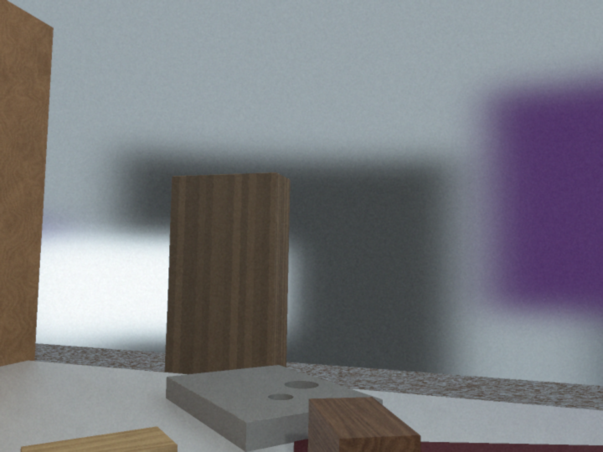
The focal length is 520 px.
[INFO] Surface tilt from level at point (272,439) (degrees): 90
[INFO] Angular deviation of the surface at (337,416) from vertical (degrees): 90
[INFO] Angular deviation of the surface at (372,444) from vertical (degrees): 0
